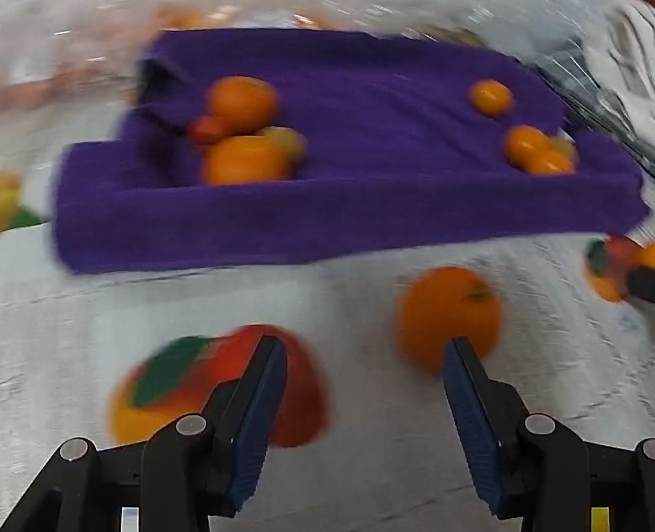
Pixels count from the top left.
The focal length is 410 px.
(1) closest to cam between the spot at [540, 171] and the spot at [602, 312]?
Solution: the spot at [602, 312]
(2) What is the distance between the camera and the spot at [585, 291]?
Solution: around 0.200 m
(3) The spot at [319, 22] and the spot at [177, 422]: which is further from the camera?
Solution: the spot at [319, 22]
